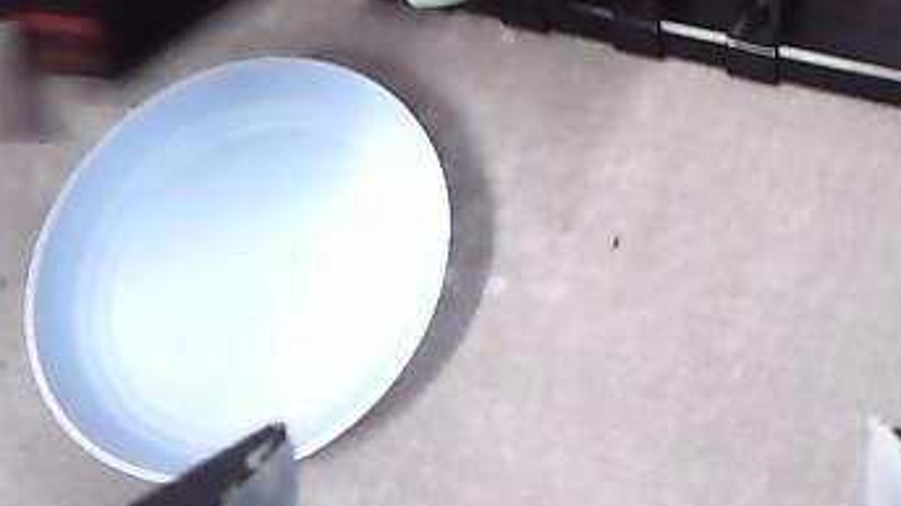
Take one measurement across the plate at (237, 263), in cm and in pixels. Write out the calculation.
True span ≈ 19.4 cm
Opposite edges: (28, 299), (449, 229)
Span in the image = √((449 - 28)² + (299 - 229)²) = 427 px
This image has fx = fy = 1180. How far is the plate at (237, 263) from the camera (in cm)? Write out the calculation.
Distance from the camera = focal length × true span / span in the image = 1180 × 19.4 / 427 = 53.6 cm
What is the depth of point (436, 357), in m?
0.508
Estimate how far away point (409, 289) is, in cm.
52.2
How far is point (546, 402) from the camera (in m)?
0.489
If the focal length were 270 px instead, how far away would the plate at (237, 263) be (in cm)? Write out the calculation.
Distance from the camera = focal length × true span / span in the image = 270 × 19.4 / 427 = 12.3 cm
